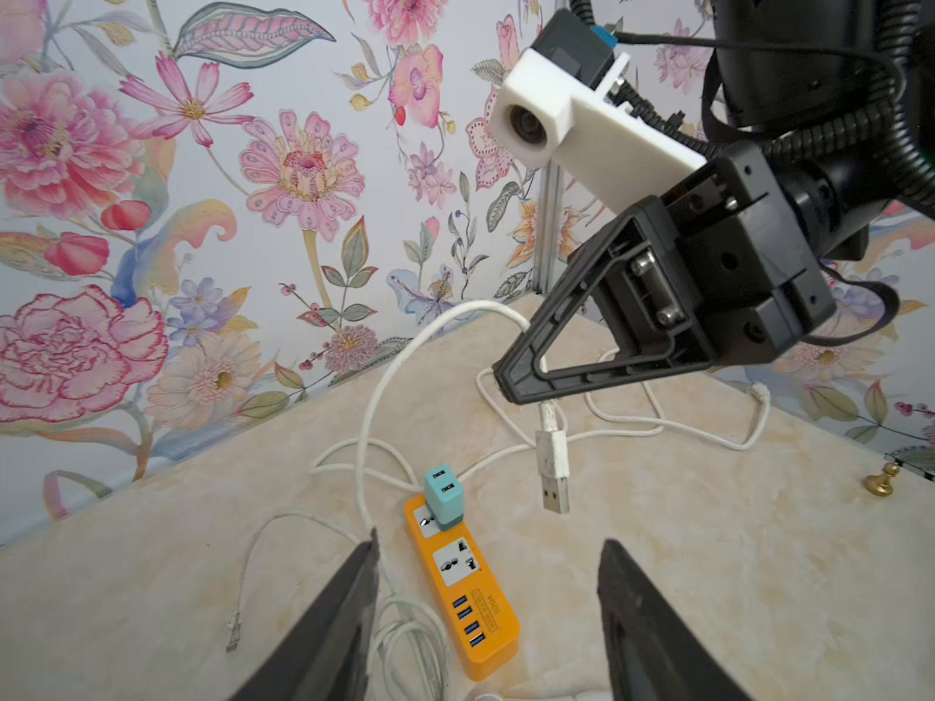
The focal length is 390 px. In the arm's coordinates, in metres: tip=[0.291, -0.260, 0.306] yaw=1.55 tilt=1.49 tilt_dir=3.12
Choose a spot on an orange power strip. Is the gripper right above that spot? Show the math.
Orange power strip: at (478, 614)
Spot straight below the gripper: below the picture
Offset right in the picture ≈ -0.003 m
Offset up in the picture ≈ 0.114 m
Picture right, in the arm's axes = (cos(yaw), sin(yaw)) = (cos(1.55), sin(1.55)) = (0.021, 1.000)
Picture up, in the arm's axes = (-sin(yaw), cos(yaw)) = (-1.000, 0.021)
Move = offset right · picture right + offset up · picture up = -0.003 · (0.021, 1.000) + 0.114 · (-1.000, 0.021) = (-0.114, -0.001) m
Target = tip + move = (0.291, -0.260) + (-0.114, -0.001) = (0.177, -0.261) m
Distance to move = √((-0.114)² + (-0.001)²) = 0.114 m
Lined up (within 0.02 m)? 0.114 ≥ 0.02, so no
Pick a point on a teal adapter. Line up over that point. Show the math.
Teal adapter: at (443, 490)
Spot straight below the gripper: below the picture
Offset right in the picture ≈ -0.040 m
Offset up in the picture ≈ 0.197 m
Picture right, in the arm's axes = (cos(yaw), sin(yaw)) = (cos(1.55), sin(1.55)) = (0.021, 1.000)
Picture up, in the arm's axes = (-sin(yaw), cos(yaw)) = (-1.000, 0.021)
Move = offset right · picture right + offset up · picture up = -0.040 · (0.021, 1.000) + 0.197 · (-1.000, 0.021) = (-0.198, -0.036) m
Target = tip + move = (0.291, -0.260) + (-0.198, -0.036) = (0.093, -0.296) m
Distance to move = √((-0.198)² + (-0.036)²) = 0.201 m
Lined up already (within 0.02 m)? 0.201 ≥ 0.02, so no
